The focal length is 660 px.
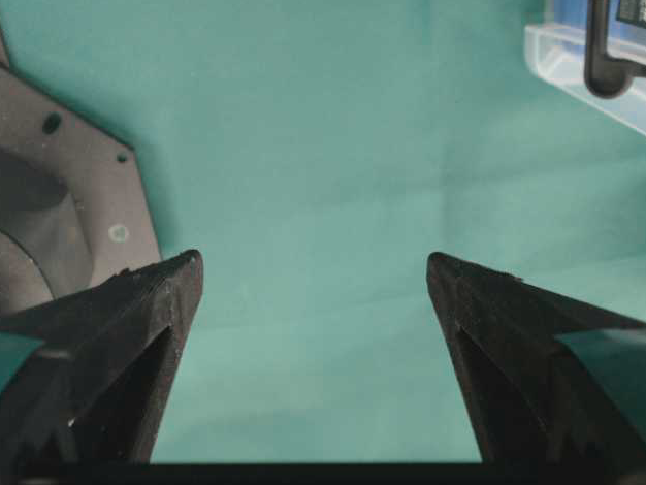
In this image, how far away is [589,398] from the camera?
0.296 ft

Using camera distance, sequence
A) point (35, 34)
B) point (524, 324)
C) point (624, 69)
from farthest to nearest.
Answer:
point (35, 34), point (624, 69), point (524, 324)

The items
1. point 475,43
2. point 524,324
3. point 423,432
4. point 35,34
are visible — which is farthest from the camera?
point 423,432

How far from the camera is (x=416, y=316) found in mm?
463

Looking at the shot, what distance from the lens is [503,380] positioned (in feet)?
0.44

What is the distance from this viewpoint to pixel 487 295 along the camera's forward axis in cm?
12.5

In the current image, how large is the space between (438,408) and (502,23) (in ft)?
0.93

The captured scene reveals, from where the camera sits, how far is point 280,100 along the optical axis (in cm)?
38.0

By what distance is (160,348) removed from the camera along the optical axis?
0.458 feet

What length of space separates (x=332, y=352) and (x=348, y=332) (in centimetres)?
1.9

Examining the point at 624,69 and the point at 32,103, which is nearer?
the point at 624,69

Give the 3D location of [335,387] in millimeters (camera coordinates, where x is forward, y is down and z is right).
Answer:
(480, 106, 9)

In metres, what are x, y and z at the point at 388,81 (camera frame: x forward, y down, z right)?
(0.385, -0.095, 0.038)

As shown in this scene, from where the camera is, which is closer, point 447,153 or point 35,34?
point 35,34

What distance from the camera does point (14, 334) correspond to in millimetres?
100

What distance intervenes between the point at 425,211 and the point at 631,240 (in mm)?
155

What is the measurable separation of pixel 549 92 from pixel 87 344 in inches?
14.50

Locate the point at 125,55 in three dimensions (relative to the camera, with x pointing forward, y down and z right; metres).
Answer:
(0.355, -0.102, -0.108)

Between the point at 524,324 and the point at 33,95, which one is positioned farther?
the point at 33,95

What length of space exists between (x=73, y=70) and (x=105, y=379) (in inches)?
11.49

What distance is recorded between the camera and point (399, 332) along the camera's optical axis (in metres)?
0.47

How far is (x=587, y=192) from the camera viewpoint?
1.444 feet

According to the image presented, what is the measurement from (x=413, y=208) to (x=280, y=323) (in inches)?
4.67
